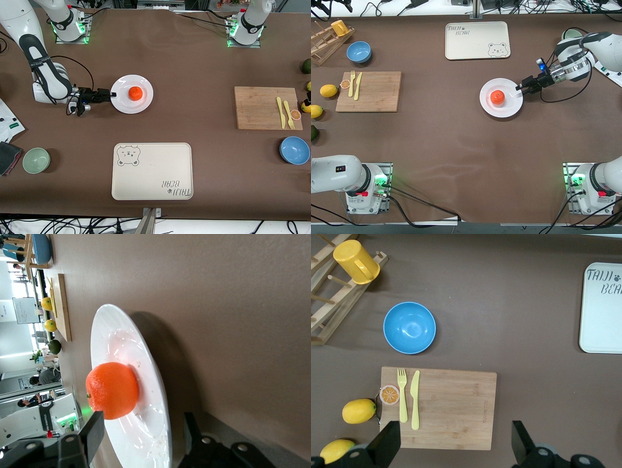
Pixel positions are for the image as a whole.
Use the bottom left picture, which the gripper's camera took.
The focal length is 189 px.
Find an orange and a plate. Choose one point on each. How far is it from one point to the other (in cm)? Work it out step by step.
Orange: pixel (113, 390), depth ≈ 22.0 cm
Plate: pixel (145, 429), depth ≈ 24.7 cm
Gap across the image ≈ 6.7 cm
Depth gap = 24.7 - 22.0 = 2.7 cm
Distance = √(gap across the image² + depth gap²) = √(6.7² + 2.7²) = 7.2 cm
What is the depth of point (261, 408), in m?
0.114
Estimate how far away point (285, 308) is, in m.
0.095
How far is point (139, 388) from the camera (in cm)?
24.4
